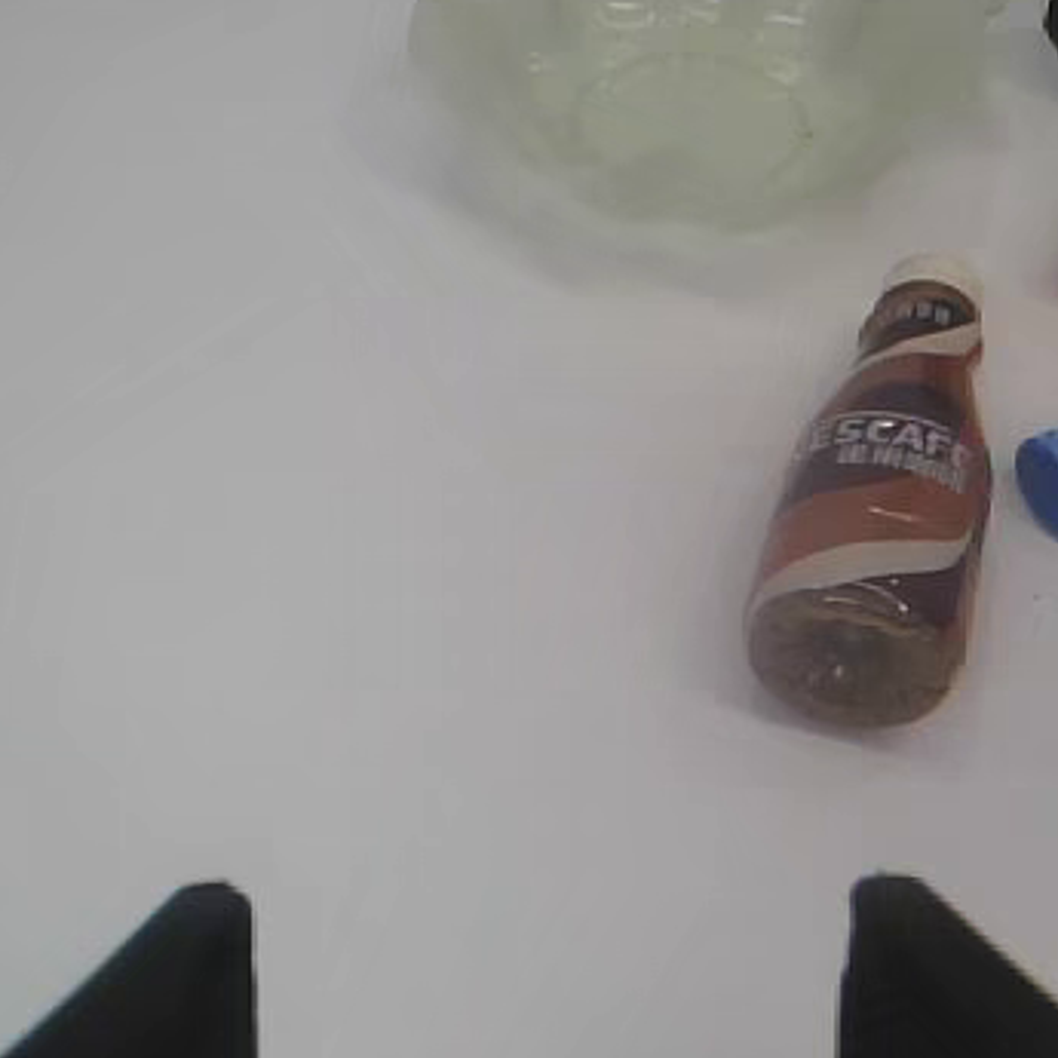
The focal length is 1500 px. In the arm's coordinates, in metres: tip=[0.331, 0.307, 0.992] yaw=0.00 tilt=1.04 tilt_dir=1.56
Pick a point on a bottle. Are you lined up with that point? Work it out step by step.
Bottle: pixel (872, 504)
Going straight down, the gripper lands: below the picture
Offset right in the picture ≈ 0.091 m
Offset up in the picture ≈ 0.212 m
Picture right, in the arm's axes = (cos(yaw), sin(yaw)) = (cos(0.00), sin(0.00)) = (1.000, 0.000)
Picture up, in the arm's axes = (-sin(yaw), cos(yaw)) = (0.000, 1.000)
Move = offset right * picture right + offset up * picture up = 0.091 * (1.000, 0.000) + 0.212 * (0.000, 1.000) = (0.091, 0.212) m
Target = tip + move = (0.331, 0.307) + (0.091, 0.212) = (0.422, 0.519) m
Length of the move = sqrt(0.091^2 + 0.212^2) = 0.231 m
Lined up (within 0.02 m)? 0.231 >= 0.02, so no
